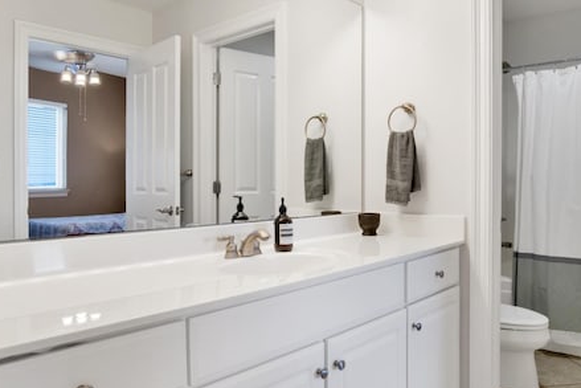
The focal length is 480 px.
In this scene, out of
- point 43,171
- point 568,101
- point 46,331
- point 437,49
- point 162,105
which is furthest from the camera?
point 568,101

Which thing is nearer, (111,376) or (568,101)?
(111,376)

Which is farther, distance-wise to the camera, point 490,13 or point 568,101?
point 568,101

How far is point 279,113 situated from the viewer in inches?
81.1

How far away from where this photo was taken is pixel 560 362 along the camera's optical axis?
111 inches

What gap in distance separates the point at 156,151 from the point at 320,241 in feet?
2.68

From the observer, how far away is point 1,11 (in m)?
1.29

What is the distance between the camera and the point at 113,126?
150cm

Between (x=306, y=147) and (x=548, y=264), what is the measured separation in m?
1.93

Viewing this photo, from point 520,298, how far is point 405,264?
6.36 feet

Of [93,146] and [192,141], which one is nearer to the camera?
[93,146]

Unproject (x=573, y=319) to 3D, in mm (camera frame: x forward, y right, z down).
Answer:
(2922, 1784, 792)

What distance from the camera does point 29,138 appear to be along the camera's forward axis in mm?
1346

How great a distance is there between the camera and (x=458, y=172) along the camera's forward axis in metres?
2.02

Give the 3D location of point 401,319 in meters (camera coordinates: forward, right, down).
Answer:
(1.62, 0.38, 0.43)

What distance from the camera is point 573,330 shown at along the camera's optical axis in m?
2.91

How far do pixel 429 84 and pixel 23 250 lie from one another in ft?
5.45

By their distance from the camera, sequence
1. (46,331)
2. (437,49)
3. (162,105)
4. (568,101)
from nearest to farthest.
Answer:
(46,331)
(162,105)
(437,49)
(568,101)

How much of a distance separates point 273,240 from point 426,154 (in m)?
0.79

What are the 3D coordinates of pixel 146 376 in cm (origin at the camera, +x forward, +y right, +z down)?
(96, -28, 35)

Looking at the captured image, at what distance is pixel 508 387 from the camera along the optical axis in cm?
242

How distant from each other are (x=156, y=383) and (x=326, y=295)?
519 mm

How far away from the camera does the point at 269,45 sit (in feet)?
6.55
